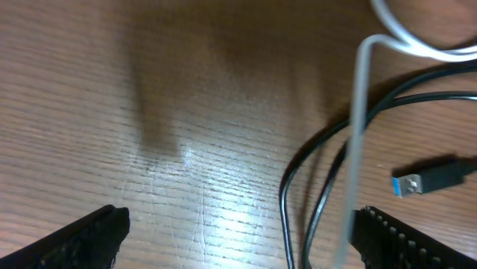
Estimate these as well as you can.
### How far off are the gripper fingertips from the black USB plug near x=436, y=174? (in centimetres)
12.1 centimetres in a straight line.

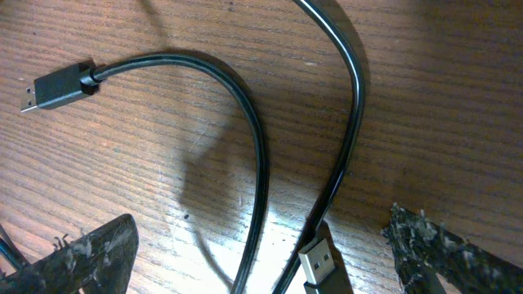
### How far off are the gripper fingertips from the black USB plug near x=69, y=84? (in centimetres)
10.5 centimetres in a straight line.

